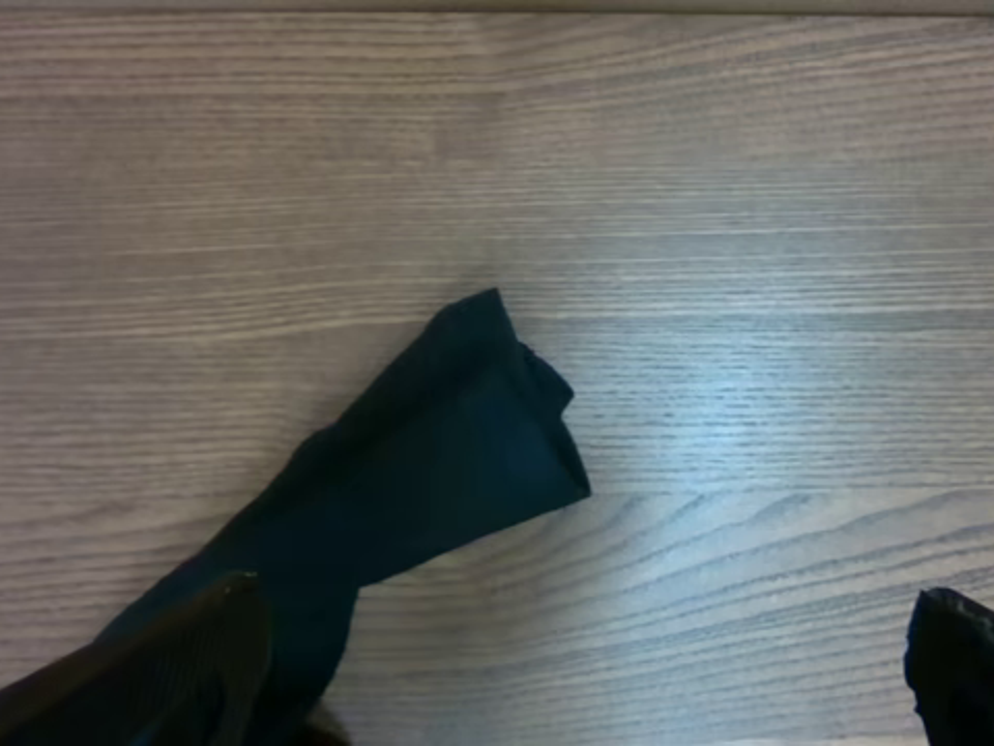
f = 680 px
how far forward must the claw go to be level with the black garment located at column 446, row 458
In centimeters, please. 17cm
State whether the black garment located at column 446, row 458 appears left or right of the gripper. left
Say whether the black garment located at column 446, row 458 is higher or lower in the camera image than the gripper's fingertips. higher
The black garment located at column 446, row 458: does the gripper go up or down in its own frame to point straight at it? down
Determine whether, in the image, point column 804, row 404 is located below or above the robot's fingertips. above
